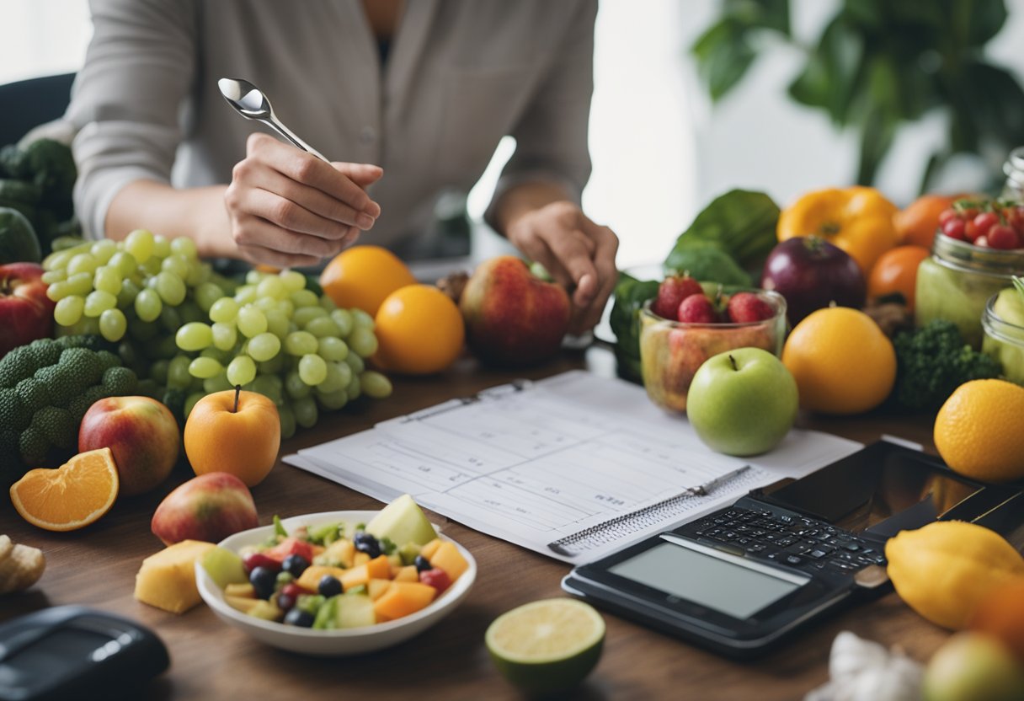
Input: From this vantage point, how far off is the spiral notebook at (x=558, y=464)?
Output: 1028mm.
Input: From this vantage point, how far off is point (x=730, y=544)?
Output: 882mm.
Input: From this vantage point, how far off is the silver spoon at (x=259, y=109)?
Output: 1048mm.
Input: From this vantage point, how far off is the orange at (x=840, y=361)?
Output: 1082mm.
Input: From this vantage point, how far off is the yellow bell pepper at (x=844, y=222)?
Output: 1289mm.
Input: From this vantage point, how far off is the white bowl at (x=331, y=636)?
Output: 787mm.
